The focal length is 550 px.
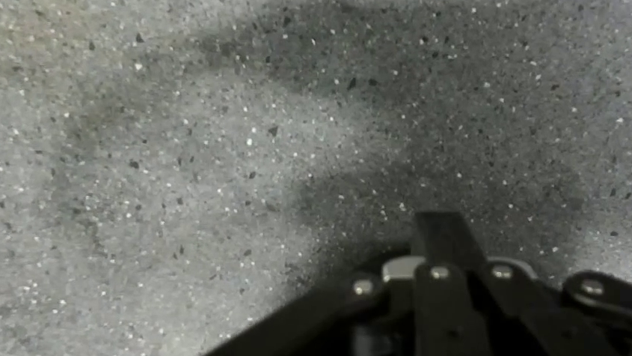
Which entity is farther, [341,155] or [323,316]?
[341,155]

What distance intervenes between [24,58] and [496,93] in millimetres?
219

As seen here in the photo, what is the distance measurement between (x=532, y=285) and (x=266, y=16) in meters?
0.171

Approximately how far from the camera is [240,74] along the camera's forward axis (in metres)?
0.256

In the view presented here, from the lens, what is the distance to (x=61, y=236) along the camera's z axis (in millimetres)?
301

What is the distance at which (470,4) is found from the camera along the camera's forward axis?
23.5cm

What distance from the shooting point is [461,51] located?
243 mm

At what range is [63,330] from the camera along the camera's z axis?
0.330m

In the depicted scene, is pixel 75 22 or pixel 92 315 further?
pixel 92 315

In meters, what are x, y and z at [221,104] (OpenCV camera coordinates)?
(-0.045, -0.035, 0.263)

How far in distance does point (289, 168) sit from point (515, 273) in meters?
0.162

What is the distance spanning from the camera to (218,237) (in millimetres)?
294

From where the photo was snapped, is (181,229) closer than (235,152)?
No

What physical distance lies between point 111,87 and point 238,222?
9.0 centimetres

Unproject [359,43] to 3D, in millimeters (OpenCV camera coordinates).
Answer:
(20, -60, 246)

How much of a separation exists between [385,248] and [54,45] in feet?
0.614

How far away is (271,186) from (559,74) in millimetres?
145

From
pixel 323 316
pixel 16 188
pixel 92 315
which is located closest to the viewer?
pixel 323 316

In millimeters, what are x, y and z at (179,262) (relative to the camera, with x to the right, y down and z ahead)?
(-75, 46, 302)

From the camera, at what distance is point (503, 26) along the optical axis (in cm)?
23.7

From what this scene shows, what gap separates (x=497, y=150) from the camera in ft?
0.854

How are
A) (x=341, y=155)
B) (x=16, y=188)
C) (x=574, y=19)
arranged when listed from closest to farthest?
(x=574, y=19) < (x=341, y=155) < (x=16, y=188)

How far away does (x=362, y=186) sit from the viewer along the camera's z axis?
274mm
